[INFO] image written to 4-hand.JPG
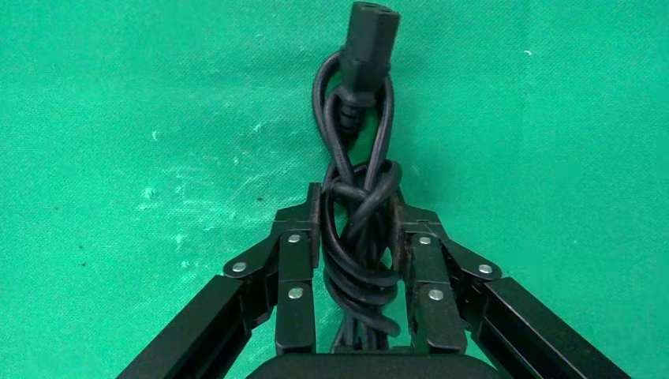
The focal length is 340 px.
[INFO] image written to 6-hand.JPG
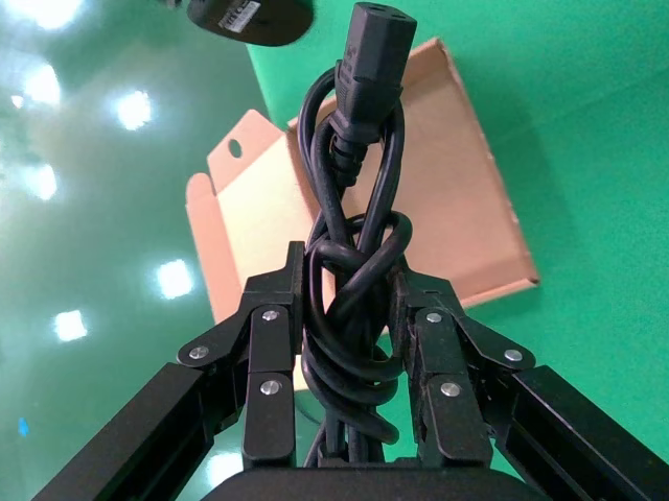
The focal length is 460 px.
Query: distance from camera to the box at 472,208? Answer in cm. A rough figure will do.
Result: 44 cm.
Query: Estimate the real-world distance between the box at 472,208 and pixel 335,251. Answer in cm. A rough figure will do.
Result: 32 cm.
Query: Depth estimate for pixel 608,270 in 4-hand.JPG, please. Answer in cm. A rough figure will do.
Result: 19 cm.
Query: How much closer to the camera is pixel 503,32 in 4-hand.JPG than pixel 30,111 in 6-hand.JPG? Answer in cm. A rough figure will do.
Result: 201 cm.
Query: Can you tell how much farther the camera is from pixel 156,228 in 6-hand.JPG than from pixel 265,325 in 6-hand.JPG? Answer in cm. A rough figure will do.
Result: 161 cm.
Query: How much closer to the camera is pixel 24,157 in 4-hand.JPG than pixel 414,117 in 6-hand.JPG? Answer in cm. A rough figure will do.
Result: 28 cm.
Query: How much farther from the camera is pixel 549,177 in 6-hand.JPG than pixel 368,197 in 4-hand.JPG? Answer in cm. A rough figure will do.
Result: 26 cm.
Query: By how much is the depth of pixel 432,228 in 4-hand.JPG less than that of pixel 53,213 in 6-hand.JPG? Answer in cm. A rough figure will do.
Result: 192 cm.
